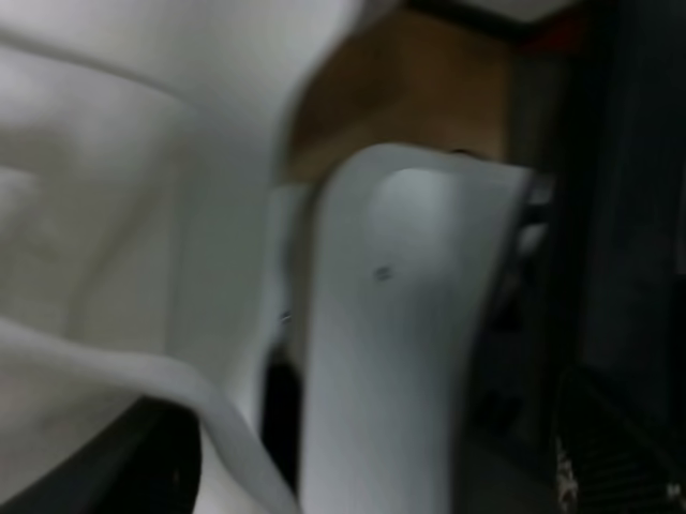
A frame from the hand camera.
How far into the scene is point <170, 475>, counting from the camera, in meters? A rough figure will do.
0.11 m
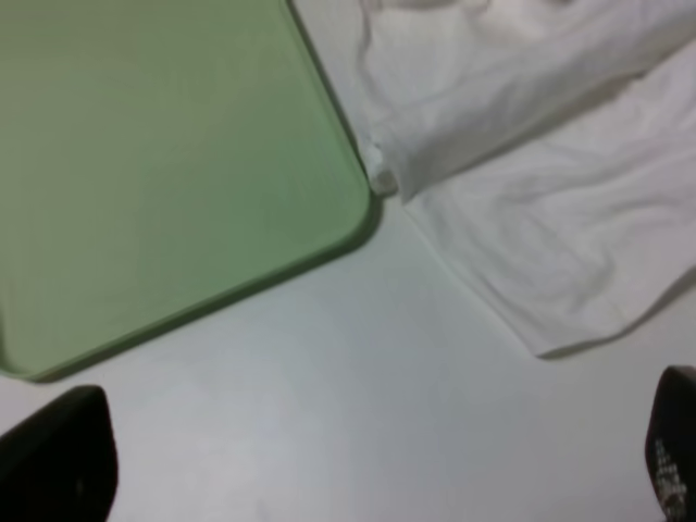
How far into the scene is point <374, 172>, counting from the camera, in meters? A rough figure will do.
0.41 m
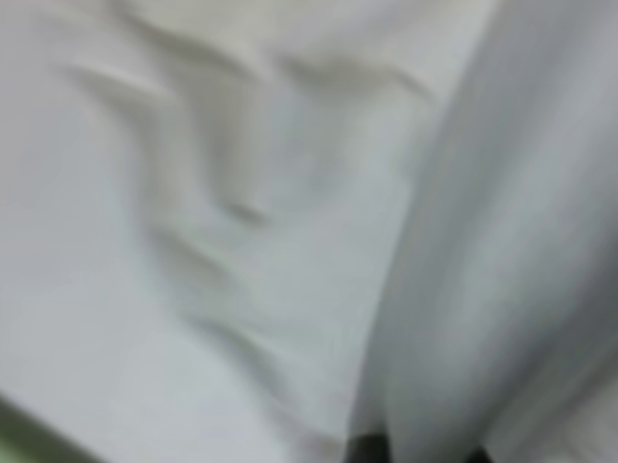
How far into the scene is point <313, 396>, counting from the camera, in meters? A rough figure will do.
0.25 m
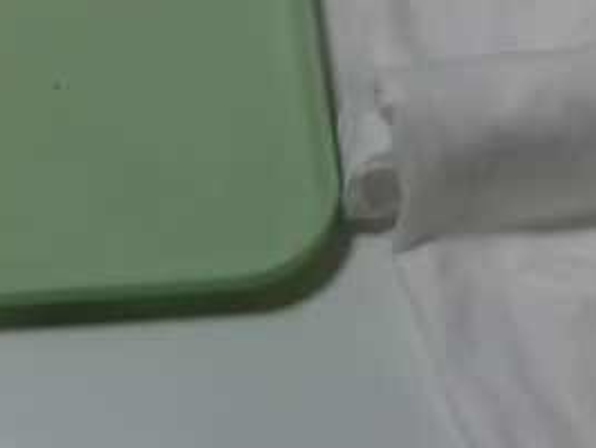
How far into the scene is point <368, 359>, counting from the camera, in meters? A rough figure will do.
0.40 m
